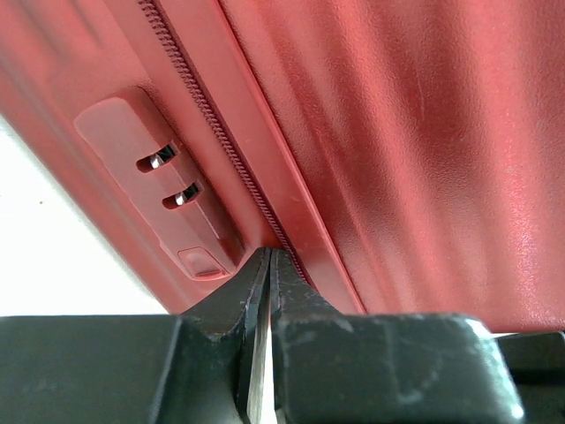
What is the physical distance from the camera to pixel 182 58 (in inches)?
4.28

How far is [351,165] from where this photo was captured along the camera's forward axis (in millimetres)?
130

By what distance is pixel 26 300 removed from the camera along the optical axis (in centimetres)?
16.1

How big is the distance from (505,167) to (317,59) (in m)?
0.073

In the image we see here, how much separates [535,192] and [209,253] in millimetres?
119

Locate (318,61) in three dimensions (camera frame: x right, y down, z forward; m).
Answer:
(0.011, -0.049, 0.109)

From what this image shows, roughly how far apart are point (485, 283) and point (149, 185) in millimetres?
140

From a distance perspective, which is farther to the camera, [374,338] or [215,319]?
[215,319]

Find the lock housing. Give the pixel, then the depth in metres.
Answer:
(159, 190), 0.124 metres

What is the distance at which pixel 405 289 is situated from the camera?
0.156m

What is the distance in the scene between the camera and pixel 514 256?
0.438 ft

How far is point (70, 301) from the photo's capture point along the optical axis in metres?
0.177

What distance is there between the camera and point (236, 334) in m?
0.065

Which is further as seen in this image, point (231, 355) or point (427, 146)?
point (427, 146)

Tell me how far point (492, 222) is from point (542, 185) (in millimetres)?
20

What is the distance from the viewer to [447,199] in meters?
0.129

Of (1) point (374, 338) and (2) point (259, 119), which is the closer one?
(1) point (374, 338)

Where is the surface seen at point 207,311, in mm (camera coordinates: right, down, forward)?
(-18, 22, 80)

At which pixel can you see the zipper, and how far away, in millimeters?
(221, 132), 125 millimeters
